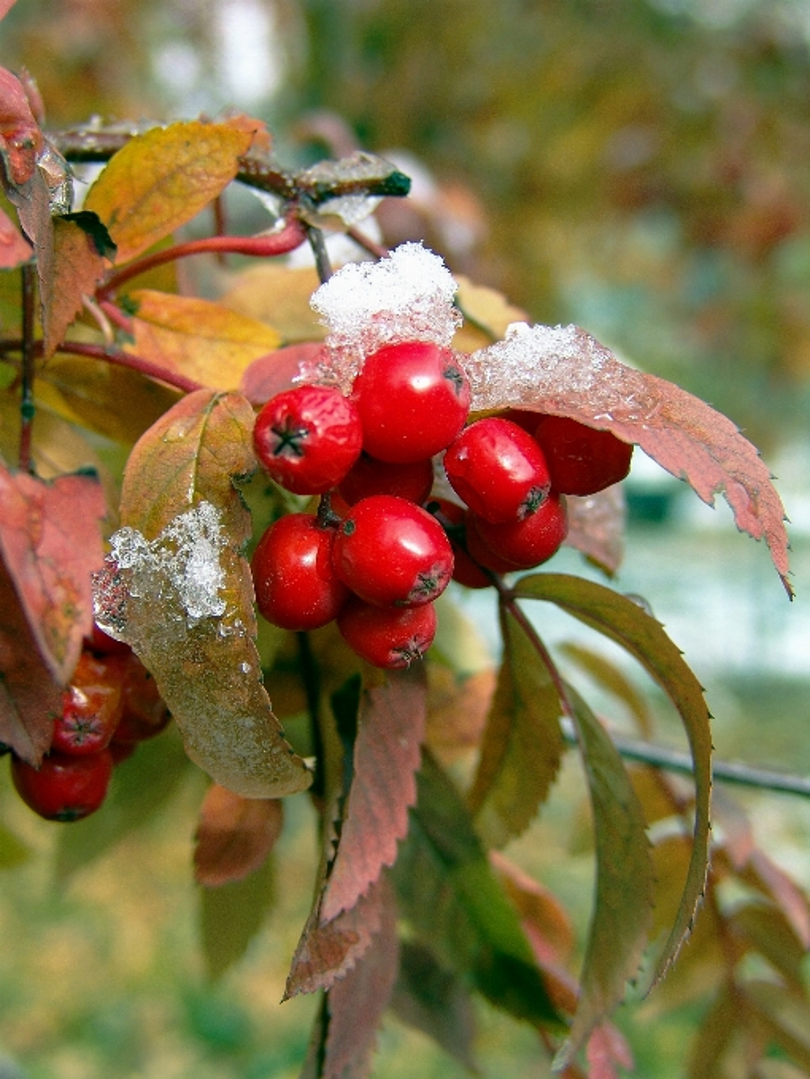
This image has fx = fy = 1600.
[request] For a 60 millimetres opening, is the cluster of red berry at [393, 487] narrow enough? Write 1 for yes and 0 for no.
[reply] 1
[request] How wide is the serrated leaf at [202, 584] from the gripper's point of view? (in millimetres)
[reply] 12
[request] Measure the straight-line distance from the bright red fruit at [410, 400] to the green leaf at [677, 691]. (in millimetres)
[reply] 36
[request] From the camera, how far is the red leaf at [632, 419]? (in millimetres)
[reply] 123
